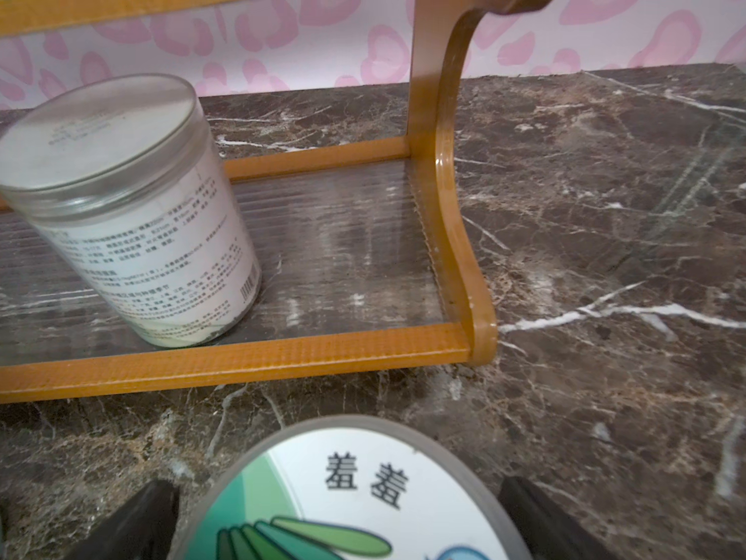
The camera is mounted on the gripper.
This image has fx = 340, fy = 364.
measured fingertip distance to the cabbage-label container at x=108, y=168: 13.0 centimetres
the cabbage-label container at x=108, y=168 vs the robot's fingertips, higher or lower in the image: higher
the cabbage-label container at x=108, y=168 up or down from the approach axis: up
